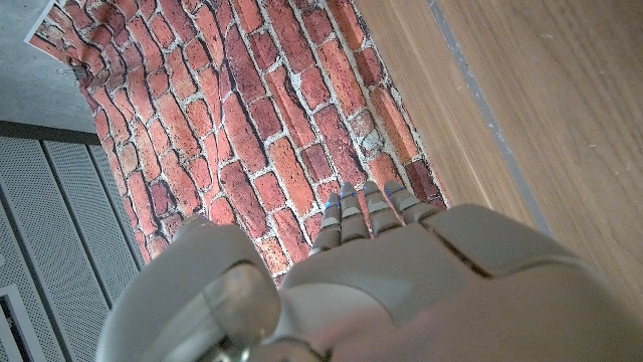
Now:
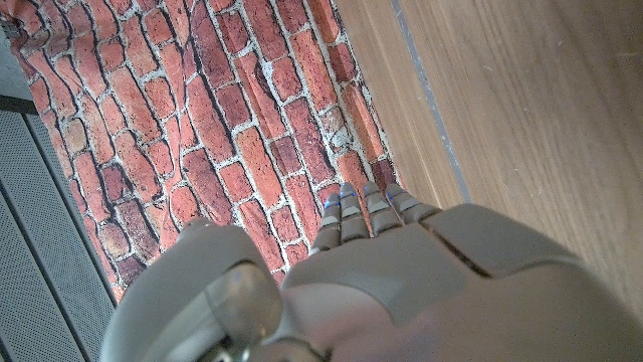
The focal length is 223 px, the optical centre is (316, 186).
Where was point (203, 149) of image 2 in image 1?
[238, 161]
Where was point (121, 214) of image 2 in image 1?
[166, 227]
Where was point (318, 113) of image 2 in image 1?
[348, 118]
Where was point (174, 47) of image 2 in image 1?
[210, 71]
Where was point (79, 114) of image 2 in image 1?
[132, 138]
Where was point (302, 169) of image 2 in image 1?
[334, 175]
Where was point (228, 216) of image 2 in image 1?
[263, 225]
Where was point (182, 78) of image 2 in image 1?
[218, 98]
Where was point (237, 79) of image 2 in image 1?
[268, 93]
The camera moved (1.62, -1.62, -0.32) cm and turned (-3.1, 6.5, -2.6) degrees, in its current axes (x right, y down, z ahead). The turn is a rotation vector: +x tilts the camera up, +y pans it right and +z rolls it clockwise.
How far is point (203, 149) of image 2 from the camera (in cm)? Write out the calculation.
In image 1: (238, 161)
Lens distortion: small
Corrected for the turn = (238, 161) rotated by (3.1, -6.5, 2.6) degrees = (209, 143)
Parallax in x = 209 - 203 = 6 px, too small to triangulate
Depth by eye ≈ 54.1 cm
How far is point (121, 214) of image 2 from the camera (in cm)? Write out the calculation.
In image 1: (166, 227)
Lens distortion: small
Corrected for the turn = (166, 227) rotated by (3.1, -6.5, 2.6) degrees = (126, 210)
Parallax in x = 126 - 121 = 5 px, too small to triangulate
Depth by eye ≈ 61.2 cm
